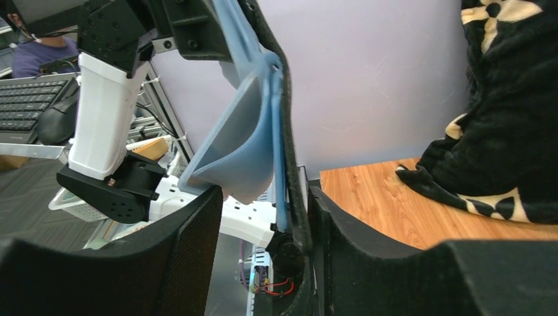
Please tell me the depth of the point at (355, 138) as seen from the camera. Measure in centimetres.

Somewhere near 74.0 centimetres.

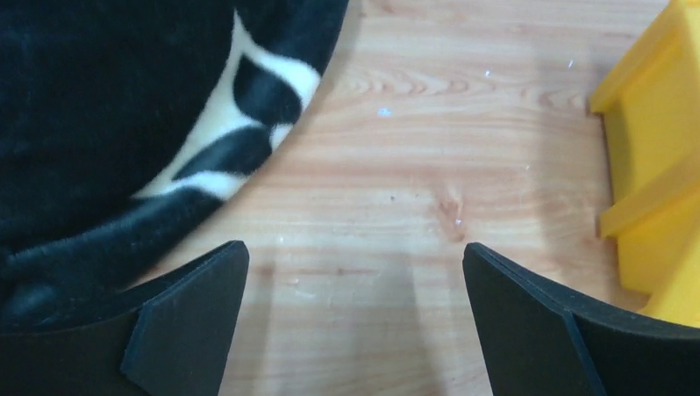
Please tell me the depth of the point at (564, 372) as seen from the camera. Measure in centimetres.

Somewhere near 7.6 centimetres.

